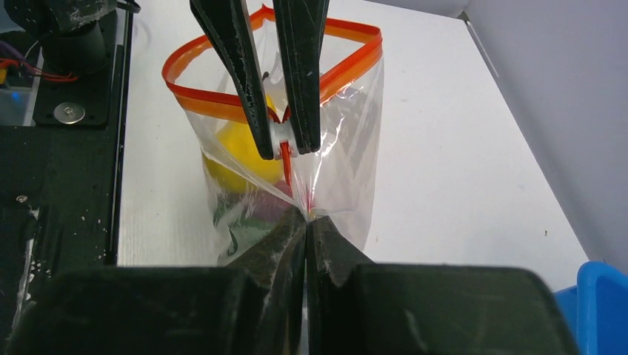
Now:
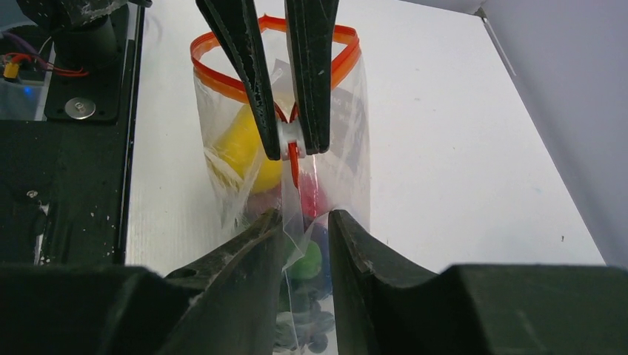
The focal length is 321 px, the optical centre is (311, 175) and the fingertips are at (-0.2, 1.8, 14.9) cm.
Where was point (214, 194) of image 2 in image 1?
[207, 195]
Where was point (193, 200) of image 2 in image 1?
[185, 202]
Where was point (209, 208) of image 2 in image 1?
[201, 209]
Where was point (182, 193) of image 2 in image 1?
[174, 195]
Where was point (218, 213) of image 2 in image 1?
[210, 214]
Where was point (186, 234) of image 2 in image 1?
[178, 236]
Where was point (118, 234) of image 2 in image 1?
[109, 237]
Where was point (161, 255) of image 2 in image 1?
[153, 257]
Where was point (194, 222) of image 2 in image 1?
[186, 224]
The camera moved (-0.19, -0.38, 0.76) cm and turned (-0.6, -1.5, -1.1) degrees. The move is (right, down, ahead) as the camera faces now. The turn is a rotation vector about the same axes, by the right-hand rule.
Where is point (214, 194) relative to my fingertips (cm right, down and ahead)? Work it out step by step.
Match in image 1: (207, 195)
Lens distortion: small
Corrected for the turn = (207, 195) rotated by (0.6, 1.5, 1.1) degrees = (216, 190)
Shift in y = 190 - 194 = -4 px, too small to triangulate
Depth ~ 36.9 cm
Right of the camera = (x - centre x) * depth / focal length = (214 - 311) * 36.9 / 321 = -11.2 cm
Down from the camera = (y - centre y) * depth / focal length = (194 - 175) * 36.9 / 321 = 2.2 cm
Offset = (right, down, depth) - fingertips = (-11.2, 2.2, 36.9) - (-0.2, 1.8, 14.9) = (-11.0, 0.4, 22.0) cm
Between the fingers? no
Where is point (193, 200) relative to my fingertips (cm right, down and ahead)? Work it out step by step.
Match in image 1: (185, 202)
Lens distortion: small
Corrected for the turn = (185, 202) rotated by (0.6, 1.5, 1.1) degrees = (194, 196)
Shift in y = 196 - 200 = -4 px, too small to triangulate
Depth ~ 36.0 cm
Right of the camera = (x - centre x) * depth / focal length = (193 - 311) * 36.0 / 321 = -13.2 cm
Down from the camera = (y - centre y) * depth / focal length = (200 - 175) * 36.0 / 321 = 2.8 cm
Offset = (right, down, depth) - fingertips = (-13.2, 2.8, 36.0) - (-0.2, 1.8, 14.9) = (-13.0, 1.0, 21.1) cm
Between the fingers? no
